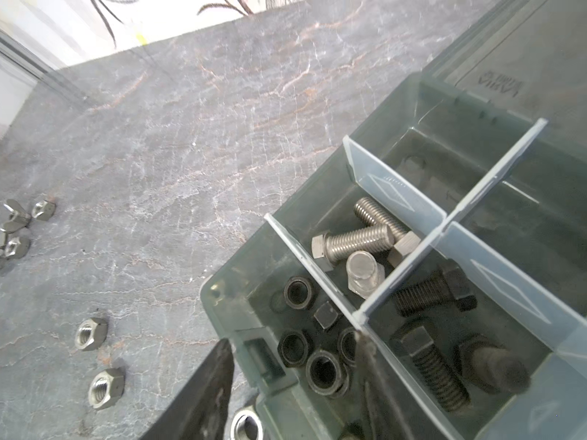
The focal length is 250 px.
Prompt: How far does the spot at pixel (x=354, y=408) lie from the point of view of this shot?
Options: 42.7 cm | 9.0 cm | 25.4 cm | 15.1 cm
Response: 15.1 cm

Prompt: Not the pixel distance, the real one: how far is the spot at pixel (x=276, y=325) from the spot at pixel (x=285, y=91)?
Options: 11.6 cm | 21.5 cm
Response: 21.5 cm

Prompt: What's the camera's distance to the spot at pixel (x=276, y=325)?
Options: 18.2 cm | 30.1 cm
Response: 18.2 cm

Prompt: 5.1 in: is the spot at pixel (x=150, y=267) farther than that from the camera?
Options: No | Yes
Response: Yes

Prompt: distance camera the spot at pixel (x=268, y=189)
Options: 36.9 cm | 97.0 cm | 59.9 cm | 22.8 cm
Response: 22.8 cm

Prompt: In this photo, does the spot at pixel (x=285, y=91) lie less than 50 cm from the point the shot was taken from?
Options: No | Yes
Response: Yes

